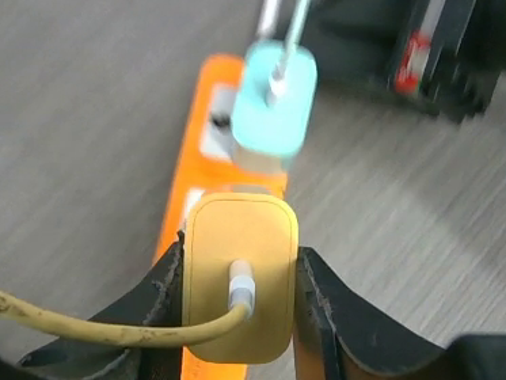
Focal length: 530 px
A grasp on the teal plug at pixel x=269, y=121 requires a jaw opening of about 28 mm.
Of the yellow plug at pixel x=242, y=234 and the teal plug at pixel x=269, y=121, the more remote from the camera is the teal plug.
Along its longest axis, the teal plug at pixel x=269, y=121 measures 45 mm.
